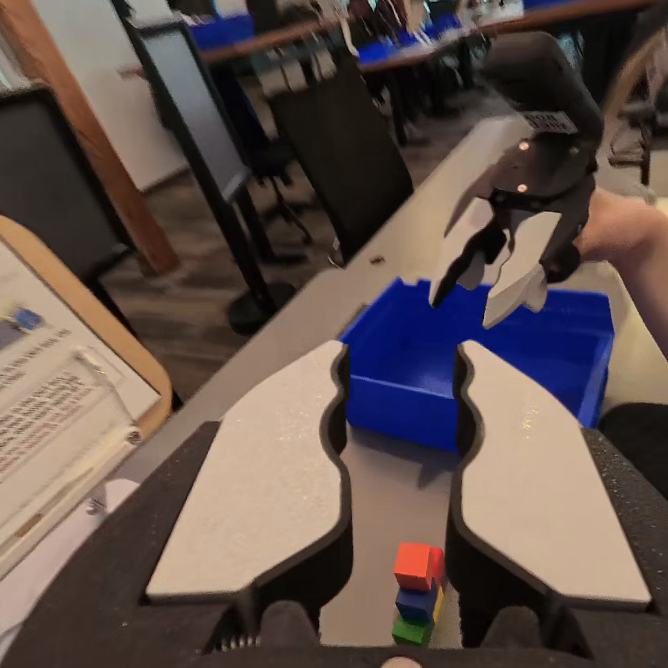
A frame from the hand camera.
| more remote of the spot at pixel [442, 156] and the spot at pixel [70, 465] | spot at pixel [442, 156] |
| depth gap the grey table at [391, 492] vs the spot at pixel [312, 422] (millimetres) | 371 |
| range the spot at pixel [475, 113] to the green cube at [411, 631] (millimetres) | 5323 |
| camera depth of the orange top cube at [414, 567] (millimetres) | 315 |
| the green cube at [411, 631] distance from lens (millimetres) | 324 |
